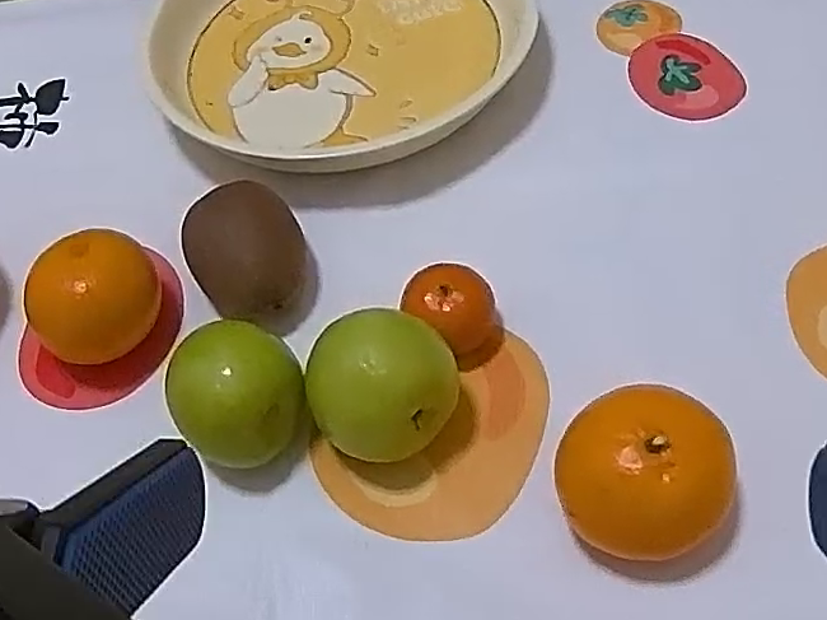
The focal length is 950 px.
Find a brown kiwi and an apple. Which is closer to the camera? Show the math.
Brown kiwi: at (239, 237), depth ≈ 37.3 cm
Apple: at (381, 368), depth ≈ 32.0 cm
Comparison: 32.0 < 37.3
Closer to the camera: apple
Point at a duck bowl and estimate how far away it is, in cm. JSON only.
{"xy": [345, 36], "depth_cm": 48.9}
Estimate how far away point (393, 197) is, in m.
0.427
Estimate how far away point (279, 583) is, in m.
0.316
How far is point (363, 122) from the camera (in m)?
0.448
